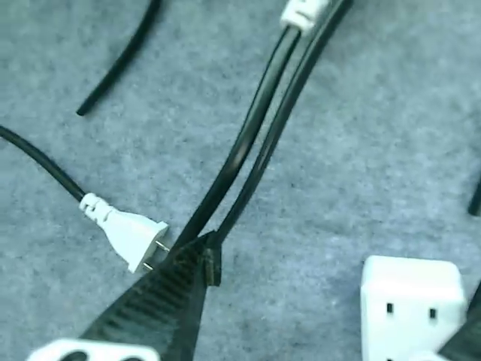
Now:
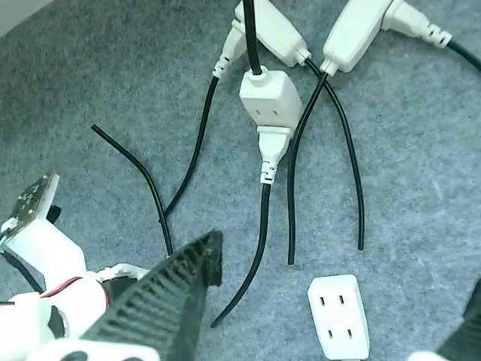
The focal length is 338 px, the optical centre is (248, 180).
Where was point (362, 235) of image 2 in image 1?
out of view
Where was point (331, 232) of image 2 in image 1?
[427, 173]
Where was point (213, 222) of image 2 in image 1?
[187, 128]
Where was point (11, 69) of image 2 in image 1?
out of view
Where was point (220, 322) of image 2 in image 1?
hidden
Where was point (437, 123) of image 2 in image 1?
out of view
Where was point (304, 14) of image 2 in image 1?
out of view
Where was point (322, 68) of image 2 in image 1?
out of view
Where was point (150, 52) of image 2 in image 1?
out of view
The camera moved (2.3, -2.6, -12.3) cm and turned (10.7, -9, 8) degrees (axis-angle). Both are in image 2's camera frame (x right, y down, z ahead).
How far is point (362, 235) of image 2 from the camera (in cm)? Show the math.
Same point in image 1: out of view, so can't triangulate
Depth by eye ≈ 21.8 cm
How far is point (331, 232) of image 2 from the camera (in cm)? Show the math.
Same point in image 1: (427, 173)
Lens distortion: small
With the camera's turn undone = (427, 173) rotated by (-10.7, 9, -8) degrees = (505, 207)
Parallax in x = 505 - 331 = 174 px
Pixels from centre = 505 - 248 = 257 px
Depth = (focal length × move right - pixels from centre × move ahead) / parallax = (338 × 2.3 - 257 × (-12.3)) / 174 = (777.4 - (-3161.1)) / 174 = 3938.5 / 174 = 22.6 cm
